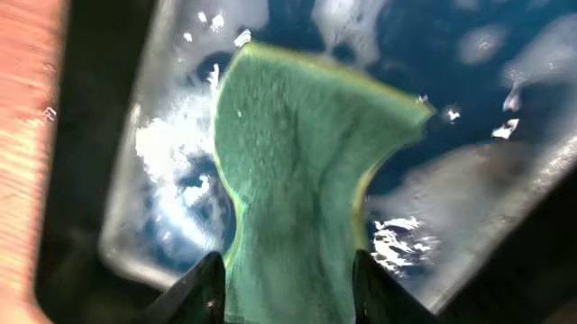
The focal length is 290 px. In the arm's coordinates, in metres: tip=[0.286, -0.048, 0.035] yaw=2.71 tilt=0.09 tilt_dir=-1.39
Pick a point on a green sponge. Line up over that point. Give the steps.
Green sponge: pixel (297, 162)
Going straight down, the gripper lands at: (290, 222)
Offset right in the image ≈ 0.003 m
Offset up in the image ≈ 0.024 m
Image right, in the arm's axes = (cos(yaw), sin(yaw)) = (cos(2.71), sin(2.71)) = (-0.908, 0.418)
Image up, in the arm's axes = (-sin(yaw), cos(yaw)) = (-0.418, -0.908)
Move = offset right × image right + offset up × image up = 0.003 × (-0.908, 0.418) + 0.024 × (-0.418, -0.908) = (-0.013, -0.021) m
Goal = tip + move = (0.286, -0.048) + (-0.013, -0.021) = (0.273, -0.069) m
Length of the move = √((-0.013)² + (-0.021)²) = 0.025 m
Lined up to begin with (within 0.02 m)? 0.025 ≥ 0.02, so no
